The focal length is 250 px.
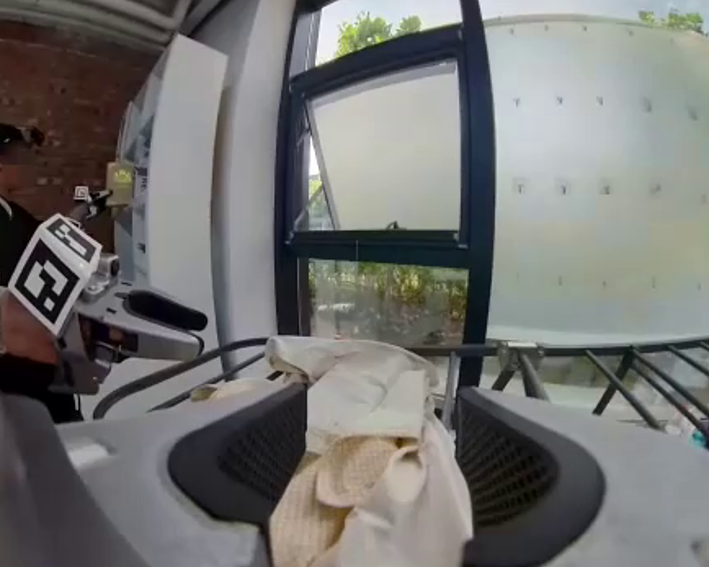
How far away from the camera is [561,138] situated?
0.586m

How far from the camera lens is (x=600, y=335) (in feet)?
2.014

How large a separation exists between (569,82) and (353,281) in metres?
1.210

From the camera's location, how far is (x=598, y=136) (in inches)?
20.14

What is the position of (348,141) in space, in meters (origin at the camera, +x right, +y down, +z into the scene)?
(-0.037, -0.644, 1.024)

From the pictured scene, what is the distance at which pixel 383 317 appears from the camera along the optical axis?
3.641 feet

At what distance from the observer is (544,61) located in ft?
1.758

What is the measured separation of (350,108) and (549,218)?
0.963 m

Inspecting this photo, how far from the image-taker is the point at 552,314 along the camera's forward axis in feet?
2.301

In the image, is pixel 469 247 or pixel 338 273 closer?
pixel 469 247

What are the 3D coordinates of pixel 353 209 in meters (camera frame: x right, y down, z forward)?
(-0.007, -0.326, 1.068)

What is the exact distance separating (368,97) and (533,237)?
0.910 meters

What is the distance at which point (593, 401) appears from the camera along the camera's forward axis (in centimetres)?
69.2

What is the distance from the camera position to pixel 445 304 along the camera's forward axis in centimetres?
93.8

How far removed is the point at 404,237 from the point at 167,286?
879 mm

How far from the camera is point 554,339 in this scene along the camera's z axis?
703 mm

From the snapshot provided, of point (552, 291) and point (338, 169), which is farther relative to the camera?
point (338, 169)

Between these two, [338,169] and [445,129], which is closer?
[445,129]

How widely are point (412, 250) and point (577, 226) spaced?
58.6 centimetres

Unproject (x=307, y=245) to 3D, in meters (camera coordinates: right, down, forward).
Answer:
(-0.213, -0.169, 1.111)

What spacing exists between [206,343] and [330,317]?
0.594 meters
